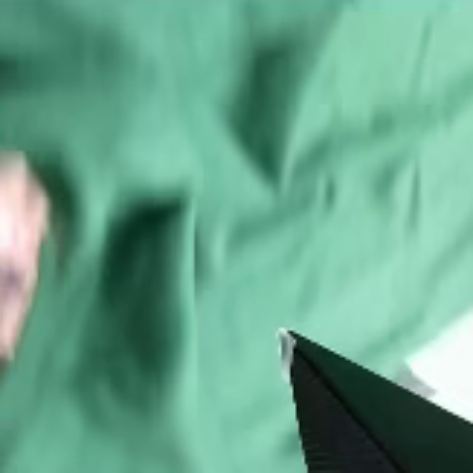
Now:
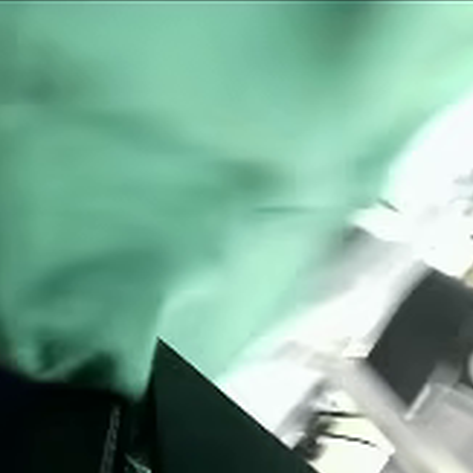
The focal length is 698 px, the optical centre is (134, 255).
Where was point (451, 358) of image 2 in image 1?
out of view
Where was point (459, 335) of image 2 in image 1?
out of view
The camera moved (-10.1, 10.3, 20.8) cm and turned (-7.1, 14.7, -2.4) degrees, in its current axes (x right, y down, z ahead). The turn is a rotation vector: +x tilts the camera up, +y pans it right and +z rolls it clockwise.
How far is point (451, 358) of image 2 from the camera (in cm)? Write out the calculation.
In image 1: out of view, so can't triangulate
Depth ~ 59.0 cm
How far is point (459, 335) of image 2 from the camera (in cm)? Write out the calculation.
In image 1: out of view, so can't triangulate
Depth ~ 58.6 cm
